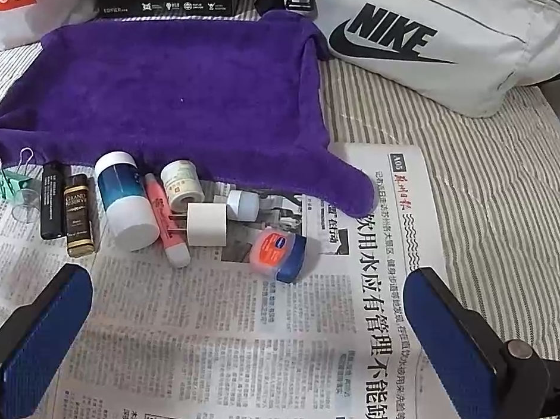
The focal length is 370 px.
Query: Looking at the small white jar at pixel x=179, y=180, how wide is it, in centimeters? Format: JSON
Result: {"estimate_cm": 2.8}
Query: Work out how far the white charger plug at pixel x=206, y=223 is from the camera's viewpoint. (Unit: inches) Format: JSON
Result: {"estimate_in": 10.0}
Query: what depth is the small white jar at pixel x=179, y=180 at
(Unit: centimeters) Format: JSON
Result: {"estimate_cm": 27.5}
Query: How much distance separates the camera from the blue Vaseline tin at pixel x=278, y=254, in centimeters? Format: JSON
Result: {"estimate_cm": 24.4}
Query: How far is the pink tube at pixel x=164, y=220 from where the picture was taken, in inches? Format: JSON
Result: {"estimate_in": 10.7}
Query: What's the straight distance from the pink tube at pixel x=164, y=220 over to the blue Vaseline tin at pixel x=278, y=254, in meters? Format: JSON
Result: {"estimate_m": 0.091}
